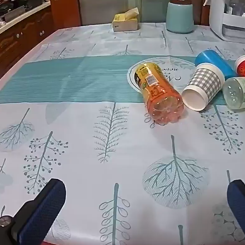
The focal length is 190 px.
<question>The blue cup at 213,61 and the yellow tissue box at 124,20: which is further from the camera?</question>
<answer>the yellow tissue box</answer>
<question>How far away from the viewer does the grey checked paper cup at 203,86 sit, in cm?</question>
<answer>38.4 cm</answer>
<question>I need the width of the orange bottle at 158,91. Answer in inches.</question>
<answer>2.3 in</answer>
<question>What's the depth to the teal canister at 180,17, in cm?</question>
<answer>71.0 cm</answer>
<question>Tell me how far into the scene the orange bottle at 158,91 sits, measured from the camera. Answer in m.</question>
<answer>0.354 m</answer>
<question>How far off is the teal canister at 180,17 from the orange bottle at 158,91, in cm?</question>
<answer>53.2 cm</answer>
